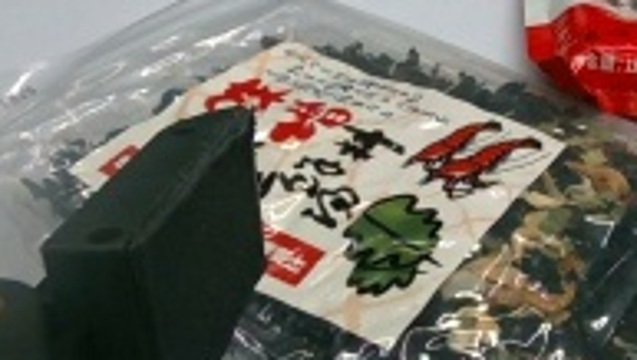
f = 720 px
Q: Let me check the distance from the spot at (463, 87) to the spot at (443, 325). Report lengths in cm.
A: Approximately 11.4 centimetres.
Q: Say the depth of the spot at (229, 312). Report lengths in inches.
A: Approximately 3.9 inches.
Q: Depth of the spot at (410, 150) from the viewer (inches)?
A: Approximately 8.8 inches.
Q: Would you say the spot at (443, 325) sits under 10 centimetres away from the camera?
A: No.
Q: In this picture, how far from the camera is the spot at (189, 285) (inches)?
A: Approximately 3.5 inches.
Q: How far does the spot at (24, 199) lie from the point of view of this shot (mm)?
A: Approximately 232 millimetres.
